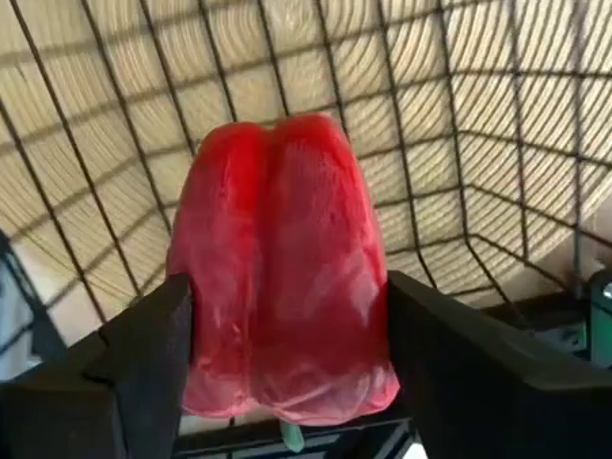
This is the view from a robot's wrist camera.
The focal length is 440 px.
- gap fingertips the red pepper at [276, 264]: 0.014 m
